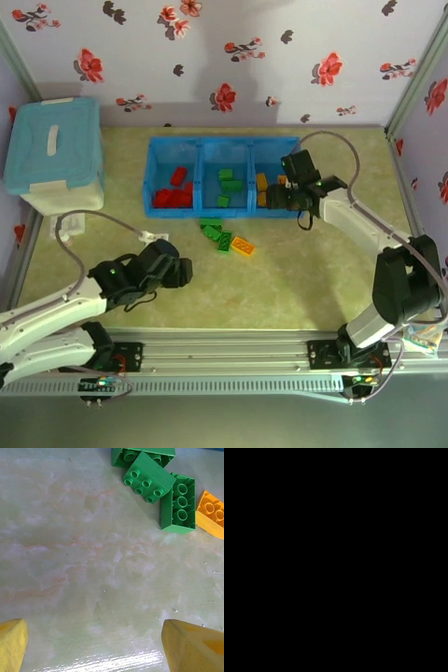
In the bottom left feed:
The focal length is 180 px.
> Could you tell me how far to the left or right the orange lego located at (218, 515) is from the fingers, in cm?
15.1 right
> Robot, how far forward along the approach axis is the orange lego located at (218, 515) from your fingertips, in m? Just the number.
0.155
